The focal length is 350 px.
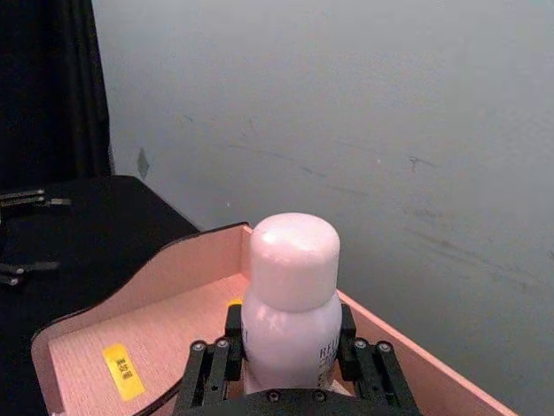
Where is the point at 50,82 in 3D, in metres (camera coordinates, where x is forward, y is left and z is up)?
(0.802, 0.529, 0.293)

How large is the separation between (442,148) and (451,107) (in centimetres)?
3.0

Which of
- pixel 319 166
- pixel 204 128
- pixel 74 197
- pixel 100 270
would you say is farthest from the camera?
pixel 74 197

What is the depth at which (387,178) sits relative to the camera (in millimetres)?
306

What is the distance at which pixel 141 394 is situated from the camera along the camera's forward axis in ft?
0.734

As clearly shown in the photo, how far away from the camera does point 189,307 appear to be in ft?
0.996

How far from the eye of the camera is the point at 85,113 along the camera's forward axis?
84.3 cm

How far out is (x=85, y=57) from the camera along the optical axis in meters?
0.806

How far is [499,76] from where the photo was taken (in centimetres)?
22.6

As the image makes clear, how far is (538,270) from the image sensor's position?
234 mm

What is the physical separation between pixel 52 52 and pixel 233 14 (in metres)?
0.604

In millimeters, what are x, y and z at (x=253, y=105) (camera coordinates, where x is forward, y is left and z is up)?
(428, 28, 126)

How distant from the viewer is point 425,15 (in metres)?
0.252

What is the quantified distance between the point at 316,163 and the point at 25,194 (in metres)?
0.292

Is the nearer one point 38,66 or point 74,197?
point 74,197

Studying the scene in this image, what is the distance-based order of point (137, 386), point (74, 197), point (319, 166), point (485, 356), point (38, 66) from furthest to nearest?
point (38, 66) > point (74, 197) > point (319, 166) > point (485, 356) > point (137, 386)

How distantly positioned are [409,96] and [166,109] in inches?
18.34

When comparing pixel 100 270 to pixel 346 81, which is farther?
pixel 100 270

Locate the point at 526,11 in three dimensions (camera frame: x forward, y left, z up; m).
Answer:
(0.208, -0.149, 0.117)

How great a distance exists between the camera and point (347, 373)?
5.51 inches

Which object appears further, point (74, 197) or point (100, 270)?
point (74, 197)

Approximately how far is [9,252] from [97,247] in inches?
4.59

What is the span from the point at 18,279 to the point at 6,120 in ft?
2.229
